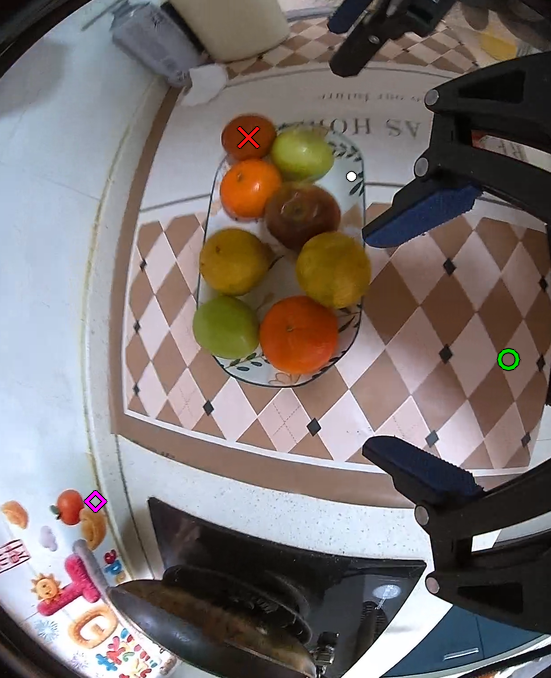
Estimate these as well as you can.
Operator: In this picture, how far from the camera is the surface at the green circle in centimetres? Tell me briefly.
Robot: 19.2 centimetres.
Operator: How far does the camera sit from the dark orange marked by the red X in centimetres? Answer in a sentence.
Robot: I'd say 20.3 centimetres.
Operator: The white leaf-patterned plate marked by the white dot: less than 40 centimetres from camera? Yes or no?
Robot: yes
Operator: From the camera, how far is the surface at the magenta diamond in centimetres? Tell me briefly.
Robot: Roughly 30.3 centimetres.
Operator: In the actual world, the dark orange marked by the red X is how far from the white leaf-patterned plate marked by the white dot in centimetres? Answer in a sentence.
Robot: The distance is about 10.4 centimetres.
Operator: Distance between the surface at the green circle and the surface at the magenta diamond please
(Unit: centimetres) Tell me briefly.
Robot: Looks like 57.3 centimetres.
